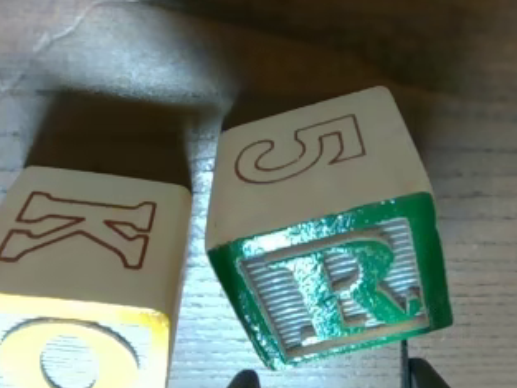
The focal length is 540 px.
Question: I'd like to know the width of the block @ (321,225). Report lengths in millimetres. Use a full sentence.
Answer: Width-wise, the block @ (321,225) comes in at 30 millimetres.

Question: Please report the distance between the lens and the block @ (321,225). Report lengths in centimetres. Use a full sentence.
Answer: The block @ (321,225) has a depth from the camera of 6.9 centimetres.

